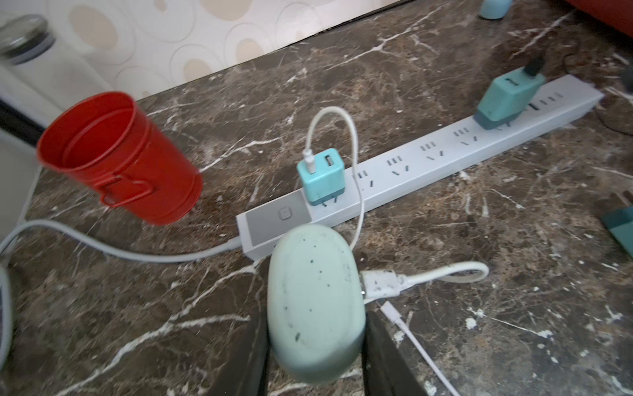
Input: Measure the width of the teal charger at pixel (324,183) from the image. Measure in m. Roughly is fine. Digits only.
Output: 0.04
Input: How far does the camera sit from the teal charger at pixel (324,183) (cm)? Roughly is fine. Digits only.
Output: 20
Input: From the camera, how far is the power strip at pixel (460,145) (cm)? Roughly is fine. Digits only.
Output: 24
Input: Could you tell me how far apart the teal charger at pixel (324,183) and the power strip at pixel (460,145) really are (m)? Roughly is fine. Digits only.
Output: 0.16
